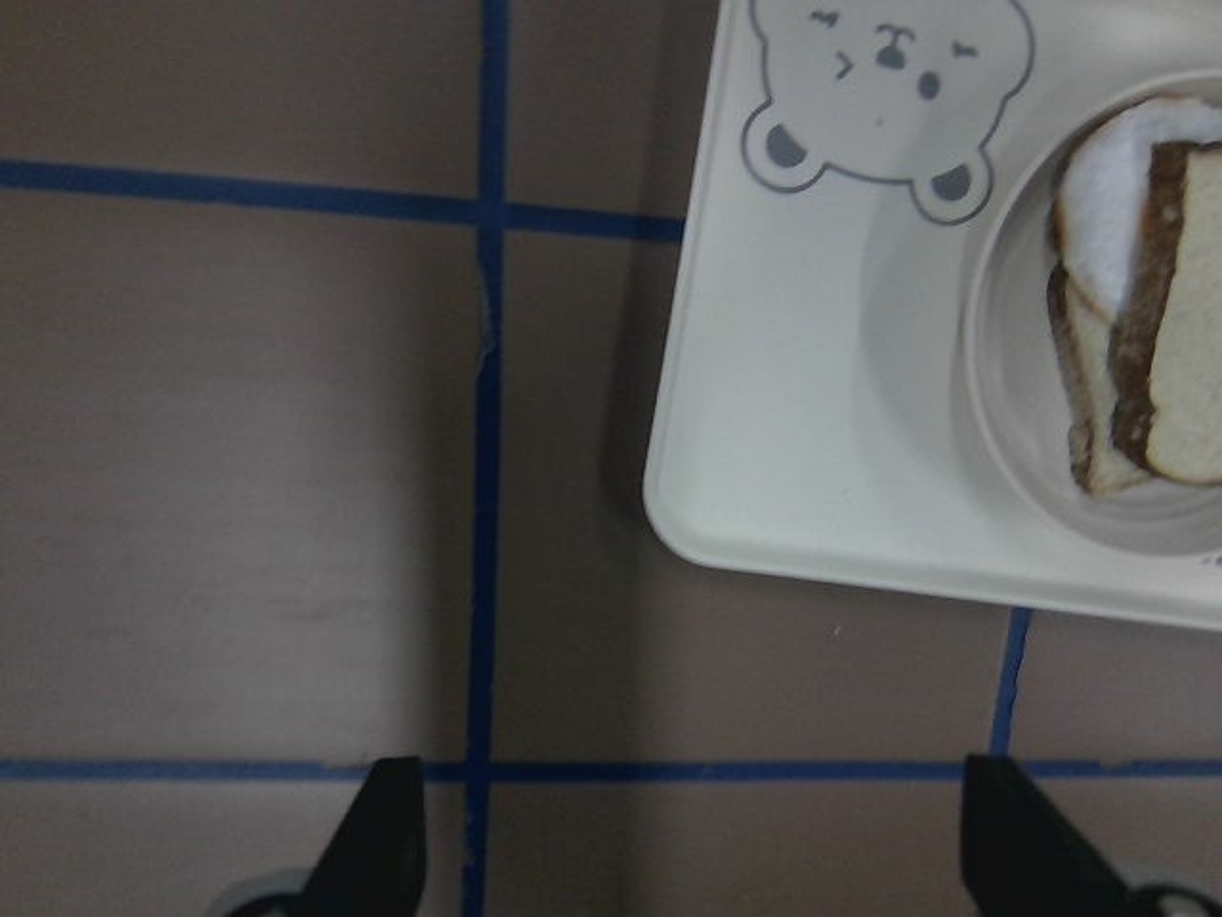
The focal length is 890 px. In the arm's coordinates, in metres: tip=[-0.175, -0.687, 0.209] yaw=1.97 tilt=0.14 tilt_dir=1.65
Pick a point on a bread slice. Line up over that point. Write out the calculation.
Bread slice: pixel (1169, 329)
Going straight down, the gripper lands at: (580, 522)
Offset right in the image ≈ 0.217 m
Offset up in the image ≈ 0.075 m
Image right, in the arm's axes = (cos(yaw), sin(yaw)) = (cos(1.97), sin(1.97)) = (-0.389, 0.921)
Image up, in the arm's axes = (-sin(yaw), cos(yaw)) = (-0.921, -0.389)
Move = offset right * image right + offset up * image up = 0.217 * (-0.389, 0.921) + 0.075 * (-0.921, -0.389) = (-0.153, 0.171) m
New position = tip + move = (-0.175, -0.687) + (-0.153, 0.171) = (-0.328, -0.516) m
Length of the move = sqrt((-0.153)^2 + 0.171^2) = 0.229 m
Already lined up (within 0.02 m)? 0.229 >= 0.02, so no
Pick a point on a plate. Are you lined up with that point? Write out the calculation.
Plate: pixel (1159, 516)
Going straight down, the gripper lands at: (580, 522)
Offset right in the image ≈ 0.258 m
Offset up in the image ≈ -0.009 m
Image right, in the arm's axes = (cos(yaw), sin(yaw)) = (cos(1.97), sin(1.97)) = (-0.389, 0.921)
Image up, in the arm's axes = (-sin(yaw), cos(yaw)) = (-0.921, -0.389)
Move = offset right * image right + offset up * image up = 0.258 * (-0.389, 0.921) + (-0.009) * (-0.921, -0.389) = (-0.092, 0.241) m
New position = tip + move = (-0.175, -0.687) + (-0.092, 0.241) = (-0.267, -0.446) m
Length of the move = sqrt((-0.092)^2 + 0.241^2) = 0.258 m
Lined up (within 0.02 m)? 0.258 >= 0.02, so no
